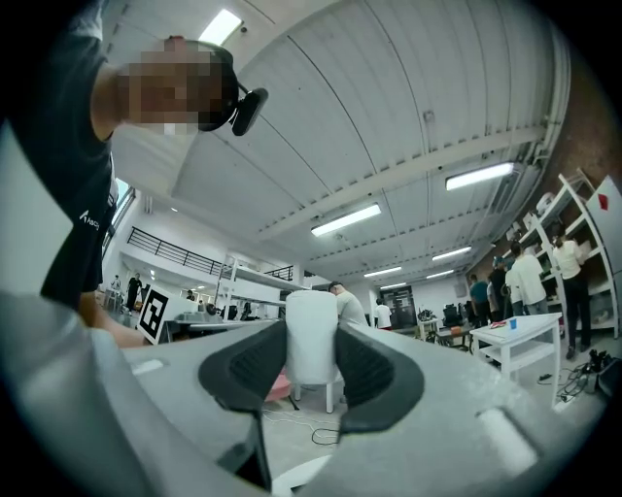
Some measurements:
How far into the scene is the surface at x=442, y=222, counting from the camera?
=> roughly 2.74 m
Let me know the depth of the surface at x=364, y=160.
=> roughly 1.73 m
Determine the distance from the surface at x=364, y=160 to the surface at x=207, y=263.
=> roughly 8.93 m
Determine the distance from the surface at x=442, y=280 to the surface at x=442, y=222.
=> roughly 4.27 m
Need depth of the surface at x=376, y=187 from the camera.
=> roughly 1.92 m
How much farther than the surface at x=385, y=203 is the surface at x=442, y=280 from the camera?
=> roughly 2.79 m
